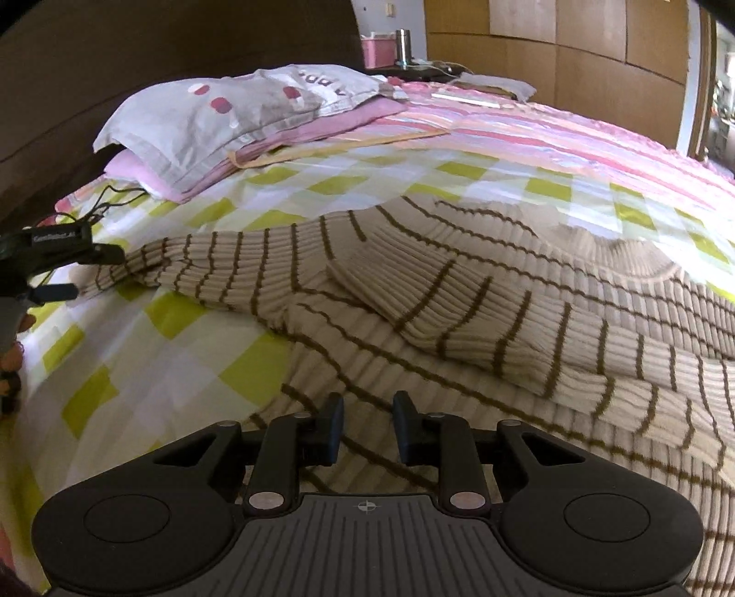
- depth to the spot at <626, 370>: 161 mm
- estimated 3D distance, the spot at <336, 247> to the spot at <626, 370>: 221 mm
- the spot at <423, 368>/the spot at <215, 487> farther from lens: The spot at <423, 368>
